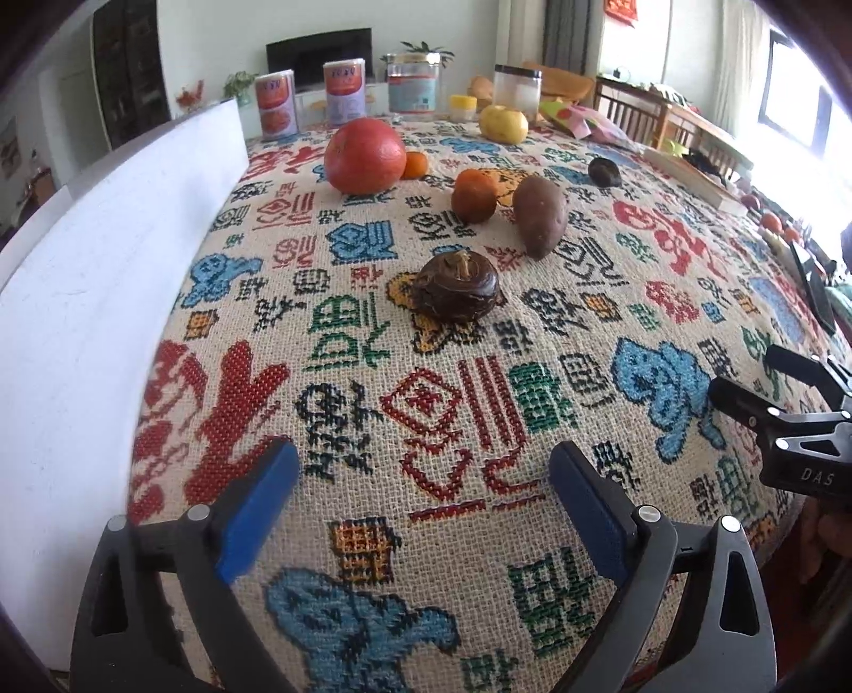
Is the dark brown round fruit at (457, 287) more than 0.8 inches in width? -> yep
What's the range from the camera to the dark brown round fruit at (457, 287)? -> 5.5 inches
